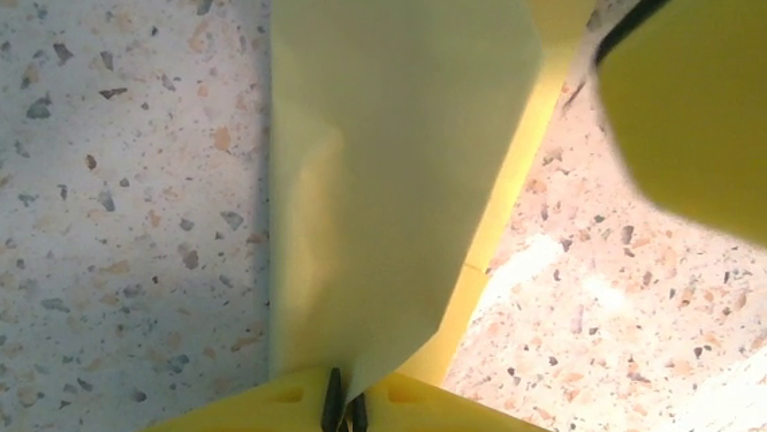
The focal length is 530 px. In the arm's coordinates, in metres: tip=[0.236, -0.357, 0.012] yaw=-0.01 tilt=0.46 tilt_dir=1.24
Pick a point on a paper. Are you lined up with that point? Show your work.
Paper: at (411, 61)
Going straight down, the gripper lands at: (344, 393)
Gap right in the image ≈ 0.011 m
Gap up in the image ≈ 0.059 m
Image right, in the arm's axes = (cos(yaw), sin(yaw)) = (cos(-0.01), sin(-0.01)) = (1.000, -0.010)
Image up, in the arm's axes = (-sin(yaw), cos(yaw)) = (0.010, 1.000)
Move = gap right × image right + gap up × image up = 0.011 × (1.000, -0.010) + 0.059 × (0.010, 1.000) = (0.012, 0.059) m
Goal = tip + move = (0.236, -0.357) + (0.012, 0.059) = (0.248, -0.298) m
Distance to move = √(0.012² + 0.059²) = 0.060 m
Lined up (within 0.02 m)? 0.060 ≥ 0.02, so no
